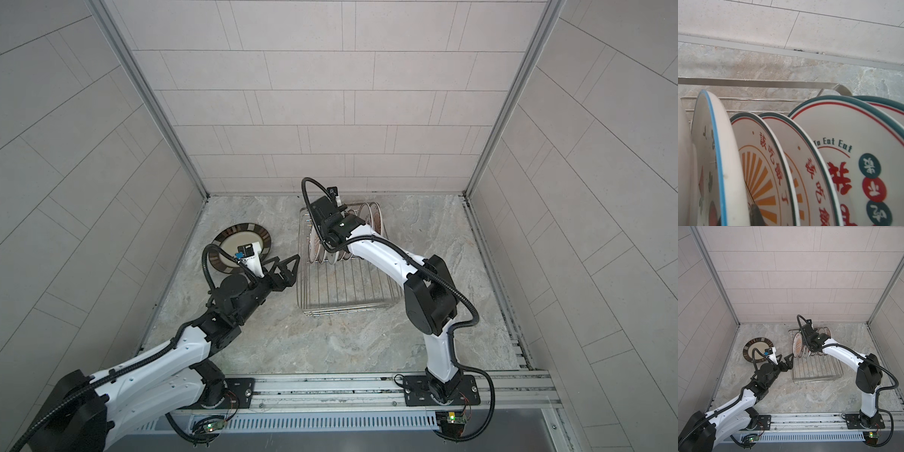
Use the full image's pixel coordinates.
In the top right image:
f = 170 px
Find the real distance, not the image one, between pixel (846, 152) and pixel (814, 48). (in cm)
33.2 cm.

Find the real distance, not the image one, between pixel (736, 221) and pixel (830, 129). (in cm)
15.1 cm.

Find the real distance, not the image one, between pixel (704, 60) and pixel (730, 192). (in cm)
33.0 cm.

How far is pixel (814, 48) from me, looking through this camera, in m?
0.462 m.

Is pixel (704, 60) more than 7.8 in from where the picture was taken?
Yes.

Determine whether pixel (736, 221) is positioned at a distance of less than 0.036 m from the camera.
No.

